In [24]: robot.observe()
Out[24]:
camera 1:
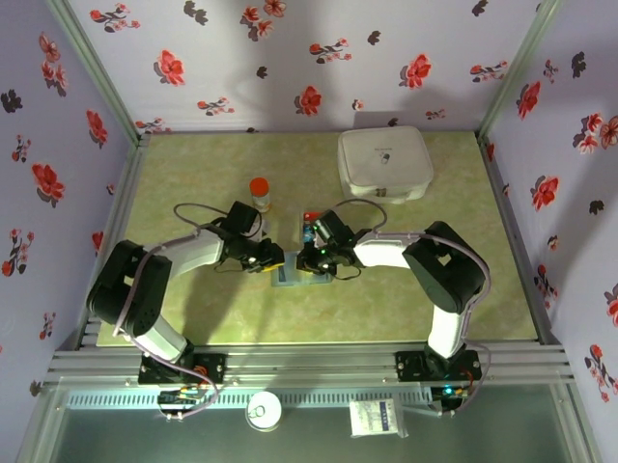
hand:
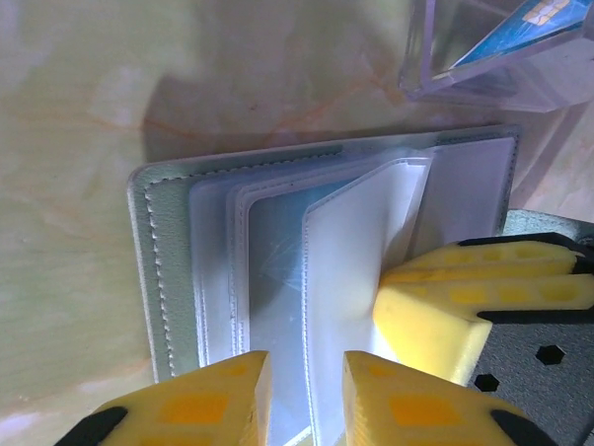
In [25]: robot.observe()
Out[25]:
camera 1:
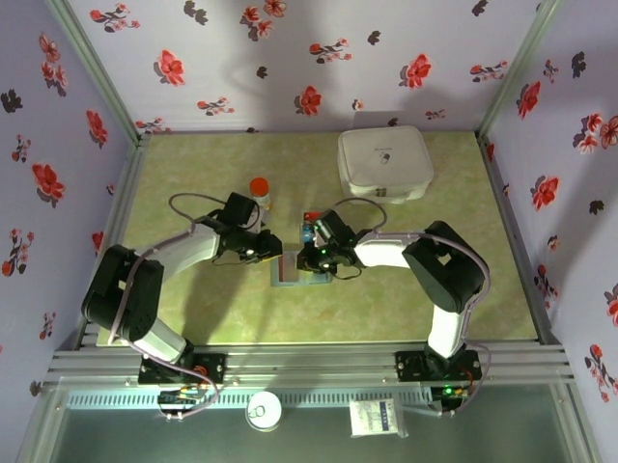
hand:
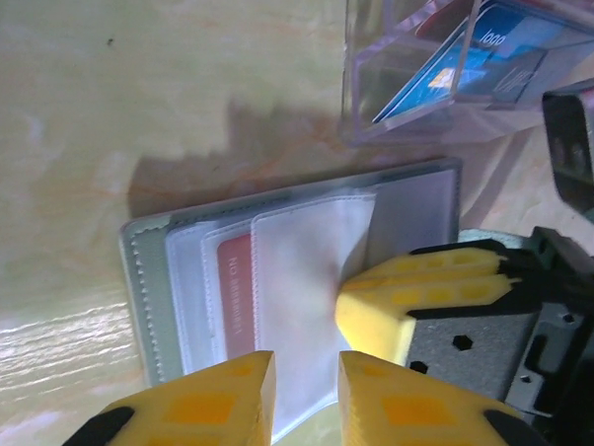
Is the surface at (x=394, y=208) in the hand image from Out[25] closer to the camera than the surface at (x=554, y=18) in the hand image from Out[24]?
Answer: No.
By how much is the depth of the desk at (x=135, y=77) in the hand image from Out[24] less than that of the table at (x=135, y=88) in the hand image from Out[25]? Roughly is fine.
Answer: 3 cm.
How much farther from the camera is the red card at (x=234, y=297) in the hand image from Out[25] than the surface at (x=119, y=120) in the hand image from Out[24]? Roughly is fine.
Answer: 5 cm.
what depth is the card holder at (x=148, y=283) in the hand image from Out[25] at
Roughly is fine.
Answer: Around 12 cm.
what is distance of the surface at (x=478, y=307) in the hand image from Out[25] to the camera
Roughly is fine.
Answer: Around 12 cm.
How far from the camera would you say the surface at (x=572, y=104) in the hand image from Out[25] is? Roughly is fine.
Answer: Around 11 cm.
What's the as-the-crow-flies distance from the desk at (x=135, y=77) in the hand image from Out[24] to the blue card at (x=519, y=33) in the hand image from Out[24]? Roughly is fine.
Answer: Around 10 cm.
